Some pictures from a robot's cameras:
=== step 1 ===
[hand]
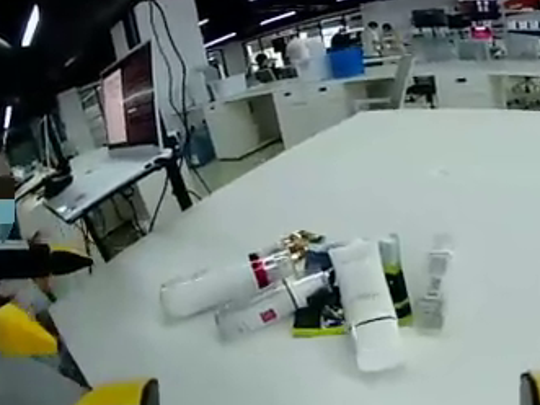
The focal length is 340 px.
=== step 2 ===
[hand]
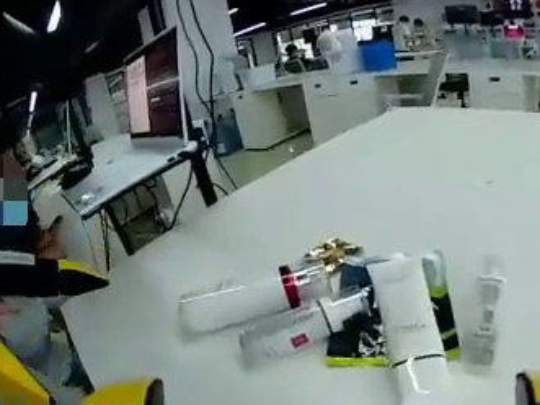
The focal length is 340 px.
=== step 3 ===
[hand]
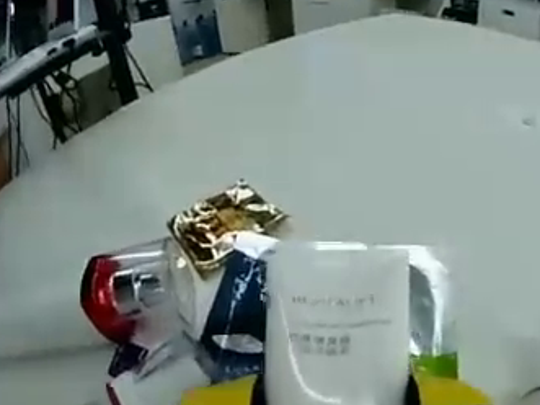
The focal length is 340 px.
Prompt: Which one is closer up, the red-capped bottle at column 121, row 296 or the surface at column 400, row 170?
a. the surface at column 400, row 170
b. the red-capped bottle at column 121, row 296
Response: b. the red-capped bottle at column 121, row 296

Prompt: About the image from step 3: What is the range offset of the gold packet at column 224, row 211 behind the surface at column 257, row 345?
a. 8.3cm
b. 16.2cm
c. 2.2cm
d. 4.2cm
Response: a. 8.3cm

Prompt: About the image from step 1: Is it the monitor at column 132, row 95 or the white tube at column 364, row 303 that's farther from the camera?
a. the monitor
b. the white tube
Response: a. the monitor

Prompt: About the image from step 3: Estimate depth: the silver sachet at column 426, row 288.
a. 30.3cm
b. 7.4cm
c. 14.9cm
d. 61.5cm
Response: c. 14.9cm

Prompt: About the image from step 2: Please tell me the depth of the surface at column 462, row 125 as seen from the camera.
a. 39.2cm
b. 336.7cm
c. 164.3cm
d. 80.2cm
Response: d. 80.2cm

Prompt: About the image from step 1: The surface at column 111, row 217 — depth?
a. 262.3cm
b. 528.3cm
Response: a. 262.3cm

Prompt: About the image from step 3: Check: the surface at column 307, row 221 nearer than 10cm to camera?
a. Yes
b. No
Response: b. No

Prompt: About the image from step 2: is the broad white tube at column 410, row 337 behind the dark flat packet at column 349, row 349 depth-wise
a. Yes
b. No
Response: b. No

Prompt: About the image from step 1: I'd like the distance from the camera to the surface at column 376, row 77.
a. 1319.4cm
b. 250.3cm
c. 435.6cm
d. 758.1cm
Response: b. 250.3cm

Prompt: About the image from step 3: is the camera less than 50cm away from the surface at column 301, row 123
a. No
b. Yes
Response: b. Yes

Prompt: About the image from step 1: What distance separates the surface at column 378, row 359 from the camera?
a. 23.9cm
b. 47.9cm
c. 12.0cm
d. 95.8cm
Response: a. 23.9cm

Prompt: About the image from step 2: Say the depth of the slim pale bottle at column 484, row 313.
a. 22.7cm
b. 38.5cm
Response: a. 22.7cm

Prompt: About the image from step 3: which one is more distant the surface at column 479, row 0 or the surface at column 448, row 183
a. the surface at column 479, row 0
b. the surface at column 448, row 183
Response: a. the surface at column 479, row 0

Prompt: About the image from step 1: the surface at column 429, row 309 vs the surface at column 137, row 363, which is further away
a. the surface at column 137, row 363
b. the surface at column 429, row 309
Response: a. the surface at column 137, row 363

